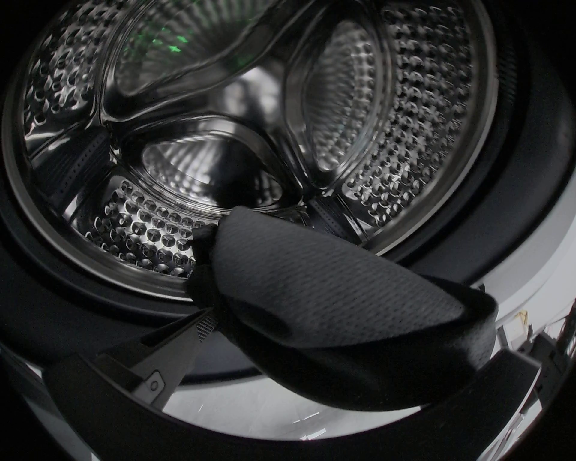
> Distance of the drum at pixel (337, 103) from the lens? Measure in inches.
8.7 inches
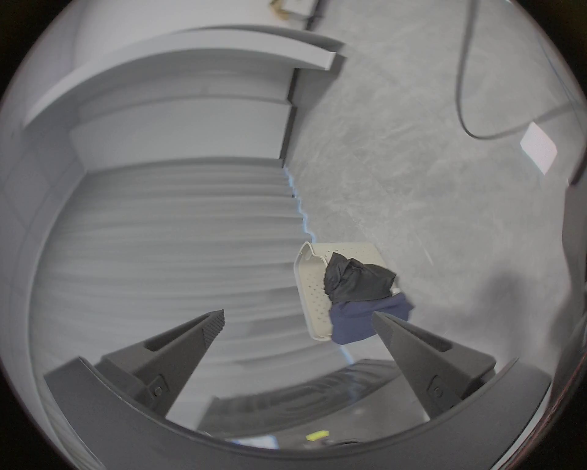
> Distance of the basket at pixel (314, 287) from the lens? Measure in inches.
29.9 inches
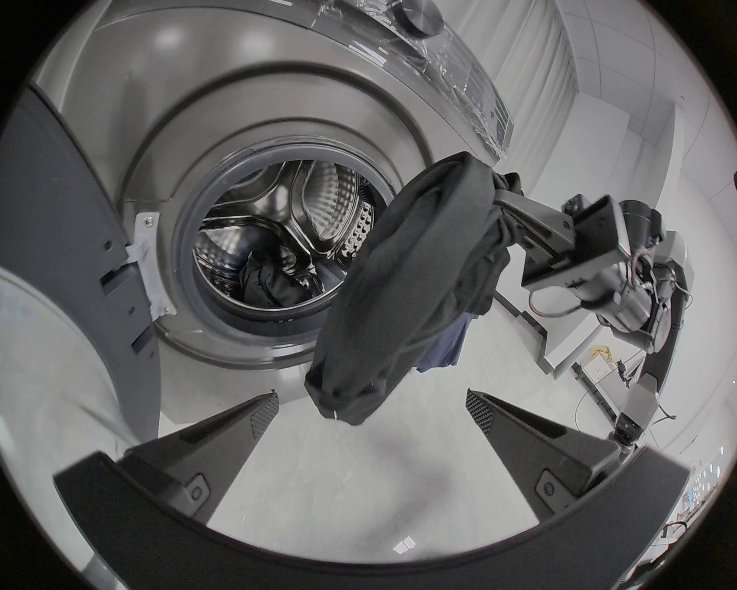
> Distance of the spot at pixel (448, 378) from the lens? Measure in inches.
33.9 inches
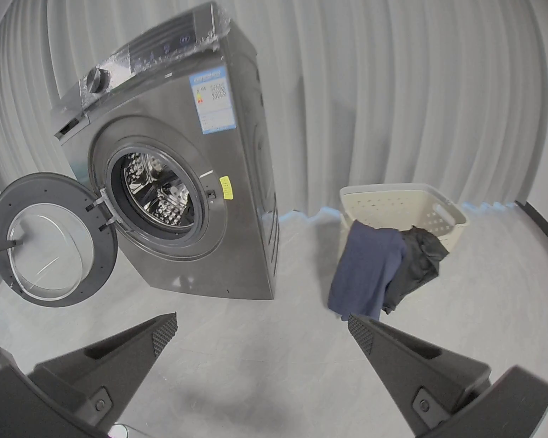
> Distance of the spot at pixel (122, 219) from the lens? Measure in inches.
19.4 inches
